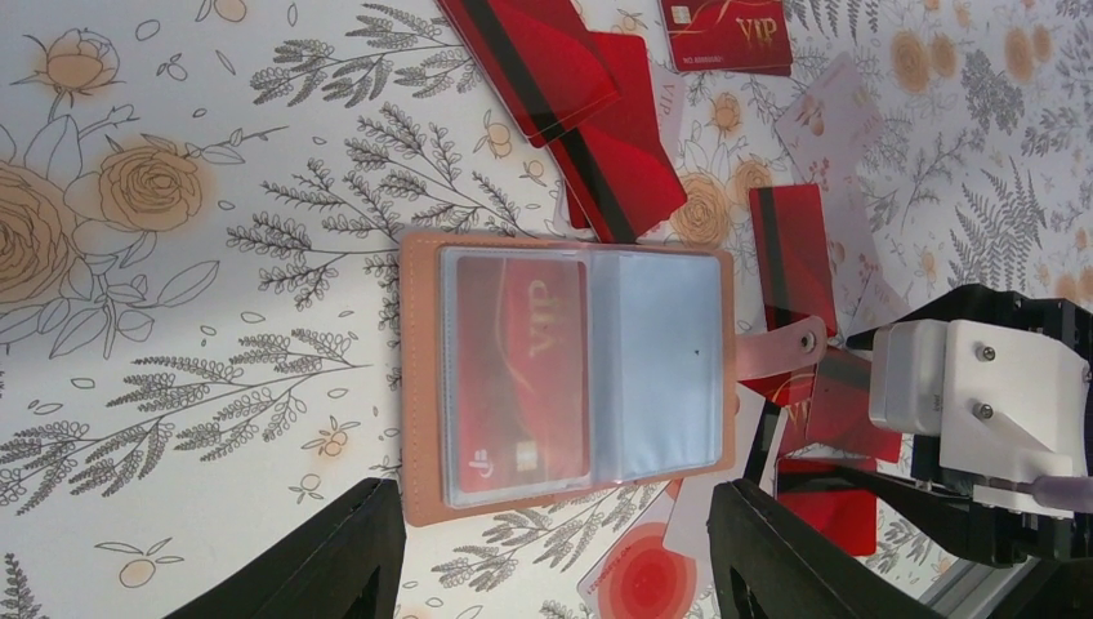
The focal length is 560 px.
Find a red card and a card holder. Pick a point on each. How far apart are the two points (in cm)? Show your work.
Red card: at (726, 32), depth: about 28.2 cm
Card holder: at (571, 338), depth: about 22.2 cm
Offset in the image plane: about 17.2 cm
Depth offset = 28.2 - 22.2 = 6.0 cm
Distance = sqrt(offset in the image plane^2 + depth offset^2) = sqrt(17.2^2 + 6.0^2) = 18.2 cm
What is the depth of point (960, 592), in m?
0.36
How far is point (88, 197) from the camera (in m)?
0.16
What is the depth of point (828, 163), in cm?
31.6
